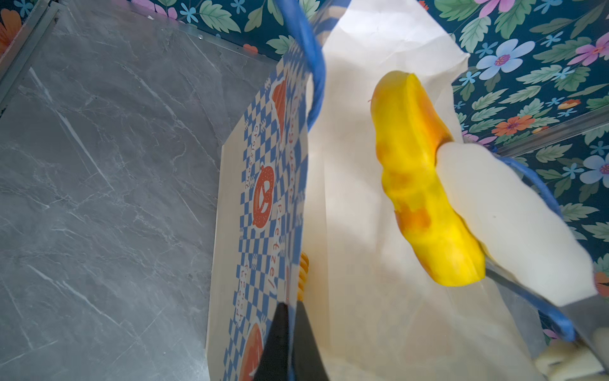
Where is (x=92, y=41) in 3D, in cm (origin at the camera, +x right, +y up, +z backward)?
(-32.9, 23.2, -34.7)

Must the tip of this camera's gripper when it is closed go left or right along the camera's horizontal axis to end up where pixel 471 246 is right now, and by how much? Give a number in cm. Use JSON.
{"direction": "right", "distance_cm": 11.3}

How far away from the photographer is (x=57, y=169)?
28.5 centimetres

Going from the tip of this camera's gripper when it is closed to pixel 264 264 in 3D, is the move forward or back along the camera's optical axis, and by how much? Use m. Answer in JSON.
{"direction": "forward", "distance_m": 0.021}

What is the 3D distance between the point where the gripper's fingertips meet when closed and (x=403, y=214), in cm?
9.6

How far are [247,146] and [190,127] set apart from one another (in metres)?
0.235

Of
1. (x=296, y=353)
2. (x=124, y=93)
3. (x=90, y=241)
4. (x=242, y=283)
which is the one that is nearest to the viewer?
(x=296, y=353)

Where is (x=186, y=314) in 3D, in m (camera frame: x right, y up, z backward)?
(-0.145, -0.156, -0.290)

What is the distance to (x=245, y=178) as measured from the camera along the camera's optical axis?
177mm

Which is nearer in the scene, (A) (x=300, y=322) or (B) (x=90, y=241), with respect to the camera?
(A) (x=300, y=322)

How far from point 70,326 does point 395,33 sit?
0.439m

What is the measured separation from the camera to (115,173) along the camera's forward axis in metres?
0.307

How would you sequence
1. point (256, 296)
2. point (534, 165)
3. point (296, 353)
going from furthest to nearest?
point (534, 165), point (256, 296), point (296, 353)

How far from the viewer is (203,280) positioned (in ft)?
1.010

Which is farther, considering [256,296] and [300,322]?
[256,296]

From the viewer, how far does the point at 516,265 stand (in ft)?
0.395

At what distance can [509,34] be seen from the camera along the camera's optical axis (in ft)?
1.327

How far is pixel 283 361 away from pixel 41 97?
0.462m

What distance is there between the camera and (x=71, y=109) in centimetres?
31.0

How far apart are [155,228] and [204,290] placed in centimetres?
10.9

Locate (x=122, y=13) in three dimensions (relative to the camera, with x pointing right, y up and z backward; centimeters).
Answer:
(-30.5, 29.9, -38.0)

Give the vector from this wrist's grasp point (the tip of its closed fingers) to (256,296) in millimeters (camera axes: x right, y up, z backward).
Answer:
(-20, -4, -26)

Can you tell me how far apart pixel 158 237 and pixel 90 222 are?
0.083 meters

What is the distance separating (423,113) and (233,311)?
182 millimetres

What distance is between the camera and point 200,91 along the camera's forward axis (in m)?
0.388

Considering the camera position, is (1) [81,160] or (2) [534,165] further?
(2) [534,165]

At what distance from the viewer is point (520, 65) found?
457 millimetres
